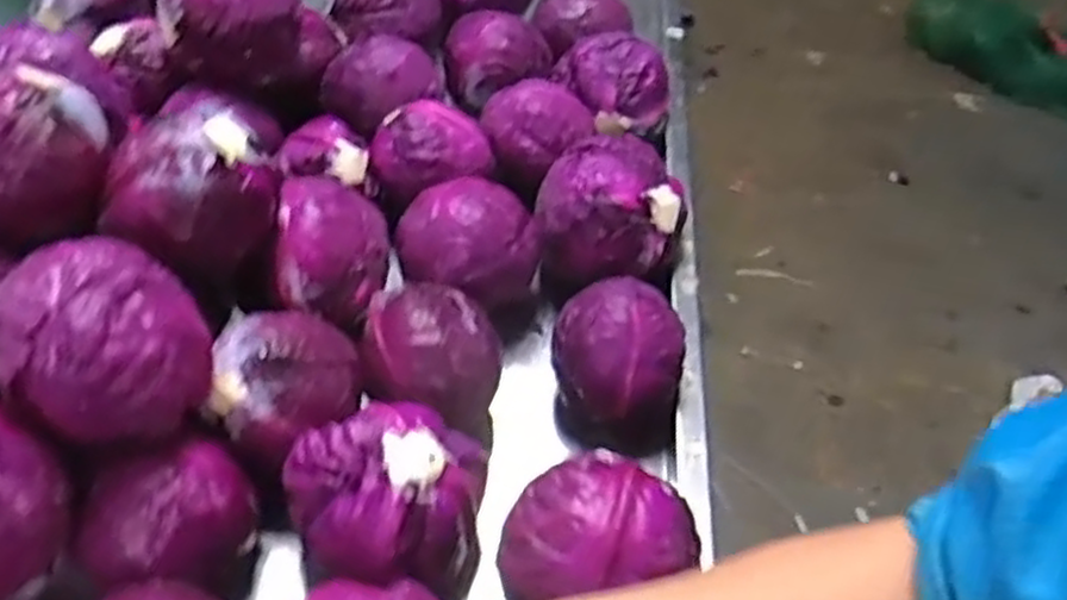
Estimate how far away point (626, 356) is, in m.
0.601
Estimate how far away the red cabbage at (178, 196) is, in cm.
57.8
